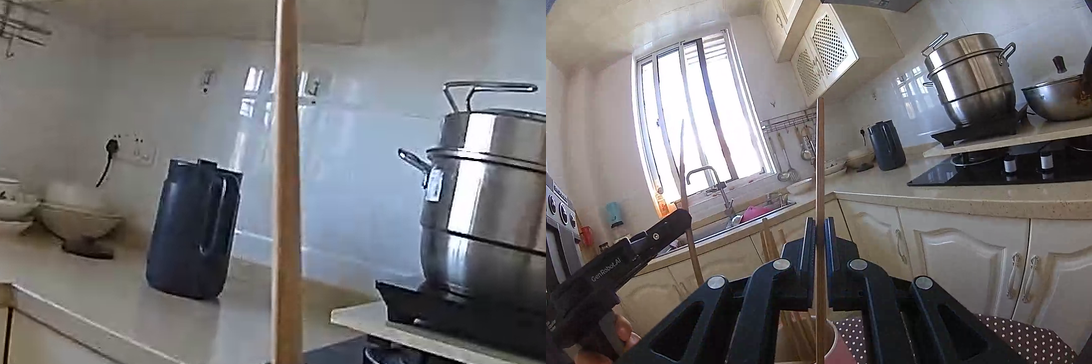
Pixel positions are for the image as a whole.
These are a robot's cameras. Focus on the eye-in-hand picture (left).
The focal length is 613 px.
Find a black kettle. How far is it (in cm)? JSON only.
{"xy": [192, 230], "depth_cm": 102.7}
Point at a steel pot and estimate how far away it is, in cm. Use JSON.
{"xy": [525, 205], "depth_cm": 69.9}
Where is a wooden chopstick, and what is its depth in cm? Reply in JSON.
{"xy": [287, 185], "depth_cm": 14.8}
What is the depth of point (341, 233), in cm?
126.8
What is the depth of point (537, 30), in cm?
104.7
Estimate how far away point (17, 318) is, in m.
0.855
